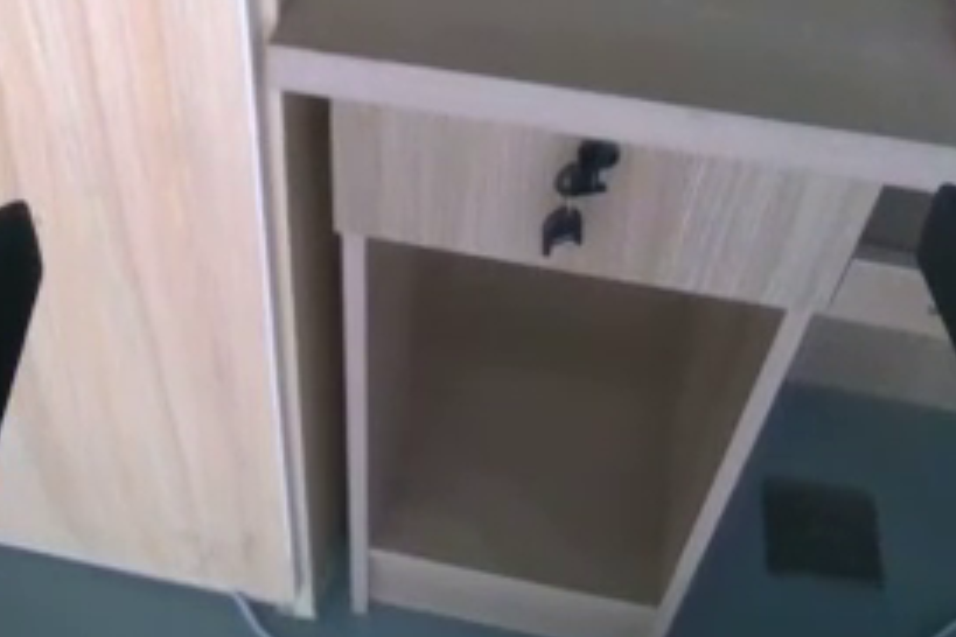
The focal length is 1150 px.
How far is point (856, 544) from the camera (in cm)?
114.7
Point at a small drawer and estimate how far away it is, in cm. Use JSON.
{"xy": [705, 225], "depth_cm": 63.2}
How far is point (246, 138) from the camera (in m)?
0.638
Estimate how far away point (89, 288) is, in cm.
76.1
